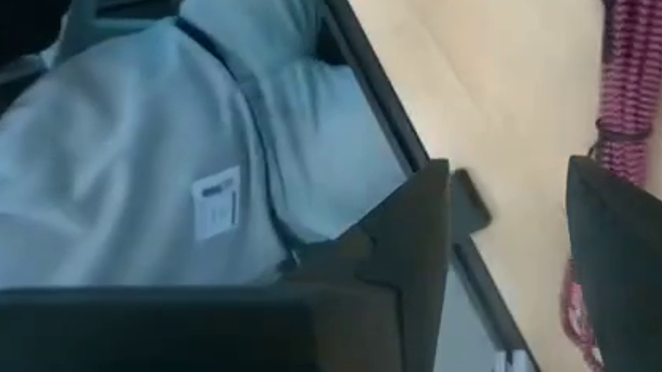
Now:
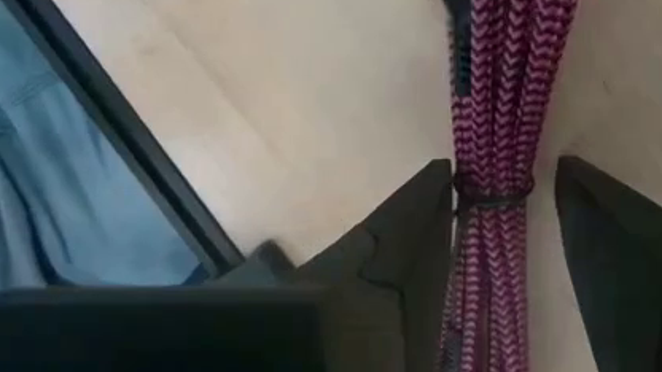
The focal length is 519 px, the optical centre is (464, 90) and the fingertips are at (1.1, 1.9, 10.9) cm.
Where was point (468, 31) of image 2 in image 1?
[613, 19]
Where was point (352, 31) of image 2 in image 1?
[540, 18]
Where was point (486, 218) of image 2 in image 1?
[615, 148]
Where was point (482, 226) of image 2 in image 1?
[612, 154]
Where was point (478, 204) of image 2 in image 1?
[610, 139]
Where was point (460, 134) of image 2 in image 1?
[605, 90]
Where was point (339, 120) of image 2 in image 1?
[525, 82]
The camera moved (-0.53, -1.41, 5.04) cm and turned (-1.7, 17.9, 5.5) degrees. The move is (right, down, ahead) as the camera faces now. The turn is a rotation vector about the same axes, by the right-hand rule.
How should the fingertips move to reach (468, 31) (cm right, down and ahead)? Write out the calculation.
In image 1: (613, 19)
Lens distortion: small
Without the rotation = (613, 19) rotated by (1.7, -17.9, -5.5) degrees = (440, 0)
Shift in y = 0 - 31 = -31 px
Pixels from centre = 0 - 90 = -90 px
Depth = (focal length × move down - pixels from centre × move ahead) / shift = (519 × (-1.41) - (-90) × 5.04) / (-31) = (-731.79 - (-453.6)) / (-31) = -278.19 / (-31) = 9.0 cm
Right of the camera = (x - centre x) × depth / focal length = (468 - 464) × 9.0 / 519 = 0.1 cm
Down from the camera = (y - centre y) × depth / focal length = (31 - 90) × 9.0 / 519 = -1.0 cm
From the fingertips = (right, down, depth) - fingertips = (0.1, -1.0, 9.0) - (1.1, 1.9, 10.9) = (-1.0, -2.9, -1.9) cm
If I closed now, would that point be between the fingertips? no
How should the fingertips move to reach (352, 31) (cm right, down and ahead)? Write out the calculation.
In image 1: (540, 18)
Lens distortion: small
Without the rotation = (540, 18) rotated by (1.7, -17.9, -5.5) degrees = (369, 3)
Shift in y = 3 - 31 = -28 px
Pixels from centre = 3 - 90 = -87 px
Depth = (focal length × move down - pixels from centre × move ahead) / shift = (519 × (-1.41) - (-87) × 5.04) / (-28) = (-731.79 - (-438.48)) / (-28) = -293.31 / (-28) = 10.5 cm
Right of the camera = (x - centre x) × depth / focal length = (352 - 464) × 10.5 / 519 = -2.3 cm
Down from the camera = (y - centre y) × depth / focal length = (31 - 90) × 10.5 / 519 = -1.2 cm
From the fingertips = (right, down, depth) - fingertips = (-2.3, -1.2, 10.5) - (1.1, 1.9, 10.9) = (-3.4, -3.1, -0.4) cm
If I closed now, would that point be between the fingertips? no
